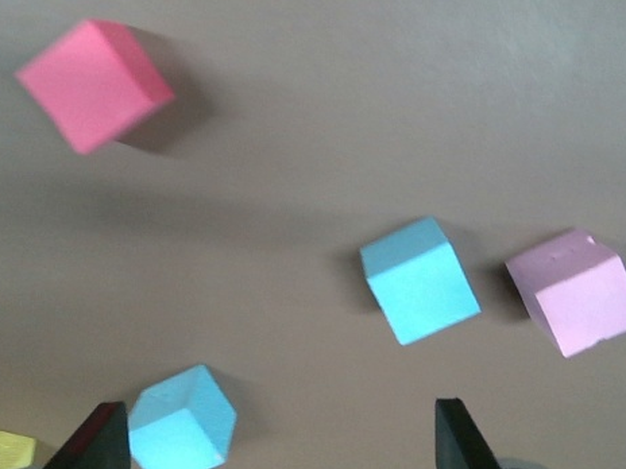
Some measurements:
Question: Measured horizontally, which side edge of the photo is a longer distance from the light blue cube seen at (x=420, y=278): right or left?
Answer: left

Question: Which side of centre, left or right, is the only one the pink cube seen at (x=574, y=294) is present in?
Answer: right

Question: Would the pink cube seen at (x=574, y=294) be in the half of this photo touching the neighbouring image if the neighbour went on the right?
Answer: yes

